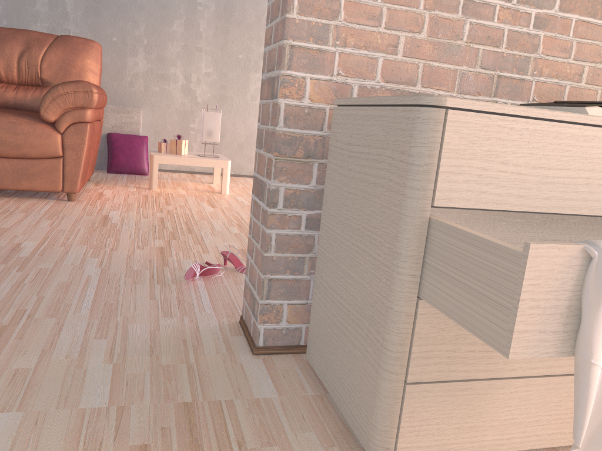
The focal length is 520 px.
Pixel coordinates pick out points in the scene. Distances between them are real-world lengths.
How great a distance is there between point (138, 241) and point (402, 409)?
159 centimetres

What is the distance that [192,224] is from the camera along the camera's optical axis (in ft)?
8.54

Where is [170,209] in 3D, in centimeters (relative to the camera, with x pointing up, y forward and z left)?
(9, 292, 73)

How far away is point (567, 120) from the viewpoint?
81 cm

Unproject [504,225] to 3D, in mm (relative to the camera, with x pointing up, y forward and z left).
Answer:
(-1, 990, -387)

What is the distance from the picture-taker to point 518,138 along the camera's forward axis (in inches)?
31.2

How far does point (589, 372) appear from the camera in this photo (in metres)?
0.62

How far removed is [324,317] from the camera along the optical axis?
3.64 ft

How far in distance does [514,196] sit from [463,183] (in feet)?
0.31

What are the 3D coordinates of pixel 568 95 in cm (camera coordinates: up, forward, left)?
(33, 134, -69)

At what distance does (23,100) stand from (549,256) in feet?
11.0

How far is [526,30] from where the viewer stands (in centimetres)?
127

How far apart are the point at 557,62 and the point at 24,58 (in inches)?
123

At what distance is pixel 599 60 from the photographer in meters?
1.34

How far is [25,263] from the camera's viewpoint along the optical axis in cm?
175

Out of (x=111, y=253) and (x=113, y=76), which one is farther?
(x=113, y=76)

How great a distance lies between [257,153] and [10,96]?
101 inches

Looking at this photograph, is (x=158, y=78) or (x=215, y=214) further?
(x=158, y=78)

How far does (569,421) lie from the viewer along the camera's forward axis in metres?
0.95

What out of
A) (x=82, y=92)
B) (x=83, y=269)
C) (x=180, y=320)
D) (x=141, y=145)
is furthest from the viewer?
(x=141, y=145)

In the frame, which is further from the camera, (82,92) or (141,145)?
(141,145)

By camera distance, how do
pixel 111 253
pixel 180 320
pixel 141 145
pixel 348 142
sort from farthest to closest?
pixel 141 145 > pixel 111 253 > pixel 180 320 > pixel 348 142

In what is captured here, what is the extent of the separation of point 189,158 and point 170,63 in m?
1.33
